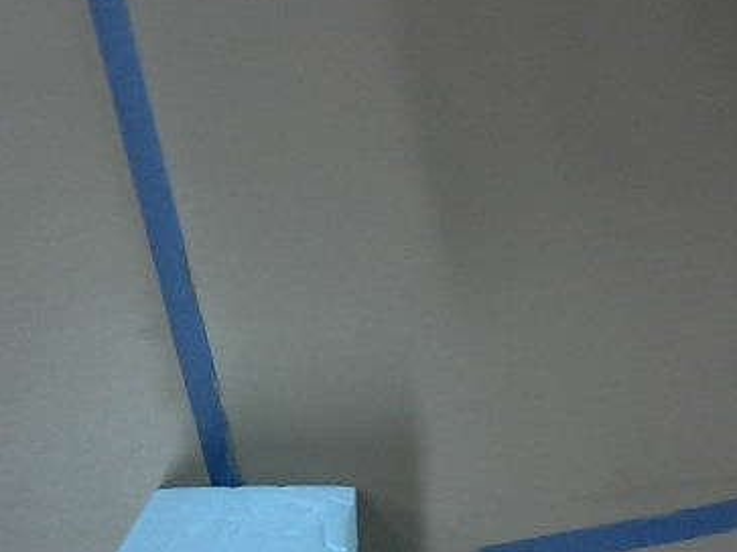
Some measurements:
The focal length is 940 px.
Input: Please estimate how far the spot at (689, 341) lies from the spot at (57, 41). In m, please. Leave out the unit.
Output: 0.20
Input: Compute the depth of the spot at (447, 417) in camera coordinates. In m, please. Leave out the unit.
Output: 0.28
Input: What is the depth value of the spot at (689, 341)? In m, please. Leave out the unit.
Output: 0.27
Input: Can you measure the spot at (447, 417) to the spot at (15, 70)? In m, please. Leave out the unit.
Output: 0.16
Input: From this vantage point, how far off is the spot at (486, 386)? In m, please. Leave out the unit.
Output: 0.27
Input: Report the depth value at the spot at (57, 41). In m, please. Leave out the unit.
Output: 0.26
